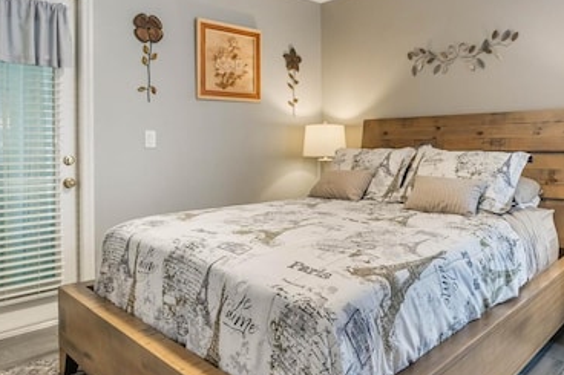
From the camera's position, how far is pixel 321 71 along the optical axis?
4.37m

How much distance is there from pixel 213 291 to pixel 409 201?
1464 millimetres

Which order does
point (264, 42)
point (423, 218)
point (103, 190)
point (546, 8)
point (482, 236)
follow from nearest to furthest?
1. point (482, 236)
2. point (423, 218)
3. point (546, 8)
4. point (103, 190)
5. point (264, 42)

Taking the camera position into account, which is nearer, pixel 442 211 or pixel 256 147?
pixel 442 211

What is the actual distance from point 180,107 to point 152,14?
0.69m

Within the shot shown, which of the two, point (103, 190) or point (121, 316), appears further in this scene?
point (103, 190)

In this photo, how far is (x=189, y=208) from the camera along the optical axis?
3.61m

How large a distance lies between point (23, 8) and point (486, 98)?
3045mm

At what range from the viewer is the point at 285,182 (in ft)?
13.7

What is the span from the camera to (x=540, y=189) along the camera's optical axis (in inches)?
106

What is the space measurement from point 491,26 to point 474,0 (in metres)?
0.25

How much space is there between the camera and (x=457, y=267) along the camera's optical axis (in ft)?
5.41

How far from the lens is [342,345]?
1206 millimetres

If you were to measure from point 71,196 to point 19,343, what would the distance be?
891mm

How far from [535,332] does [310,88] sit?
2.97m

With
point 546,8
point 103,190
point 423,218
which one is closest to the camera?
point 423,218

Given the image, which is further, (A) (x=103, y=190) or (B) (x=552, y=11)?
(A) (x=103, y=190)

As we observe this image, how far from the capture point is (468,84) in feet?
10.5

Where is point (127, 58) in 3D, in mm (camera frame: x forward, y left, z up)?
(3258, 1043, 901)

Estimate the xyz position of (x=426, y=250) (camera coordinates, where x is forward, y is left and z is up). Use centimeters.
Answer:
(166, -55, -24)

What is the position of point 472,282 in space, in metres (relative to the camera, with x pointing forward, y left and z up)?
(1.70, -0.75, -0.37)

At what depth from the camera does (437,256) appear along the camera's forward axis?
1603 mm

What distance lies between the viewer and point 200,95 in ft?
11.8
